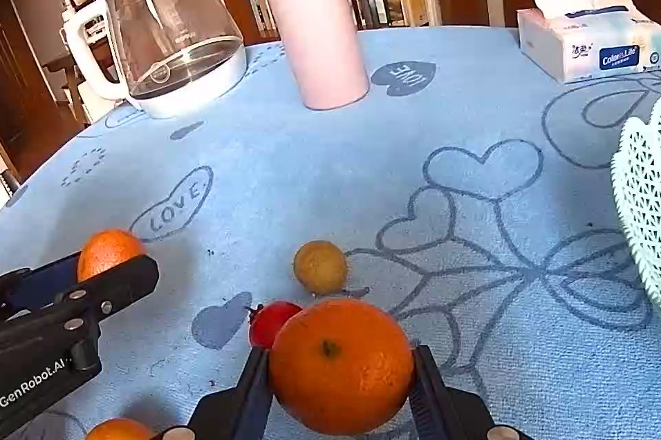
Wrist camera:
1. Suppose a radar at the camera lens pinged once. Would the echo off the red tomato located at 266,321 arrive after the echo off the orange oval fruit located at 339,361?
yes
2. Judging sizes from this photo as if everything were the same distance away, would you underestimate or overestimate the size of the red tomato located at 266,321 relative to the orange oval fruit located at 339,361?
underestimate
